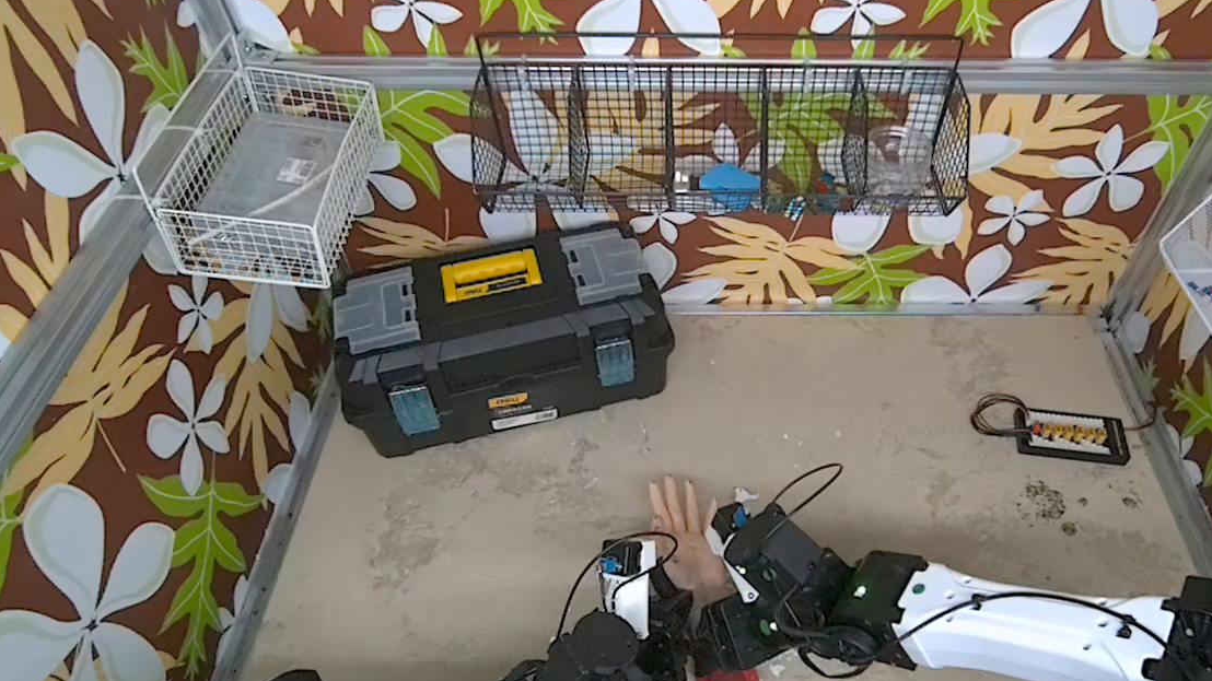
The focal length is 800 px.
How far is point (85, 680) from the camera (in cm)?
71.6
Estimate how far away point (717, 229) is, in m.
1.163
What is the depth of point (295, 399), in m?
1.118
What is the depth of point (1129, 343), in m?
1.250
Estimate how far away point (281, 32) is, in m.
0.931
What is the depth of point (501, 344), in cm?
96.2
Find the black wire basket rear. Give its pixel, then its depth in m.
(599, 125), 0.995 m
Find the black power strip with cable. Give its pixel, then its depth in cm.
(1073, 436), 107.0 cm
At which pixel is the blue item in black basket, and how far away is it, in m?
(733, 188), 0.958 m
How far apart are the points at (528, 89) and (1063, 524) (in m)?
0.846
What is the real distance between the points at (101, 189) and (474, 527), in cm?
51.8
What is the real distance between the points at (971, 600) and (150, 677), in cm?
80.1
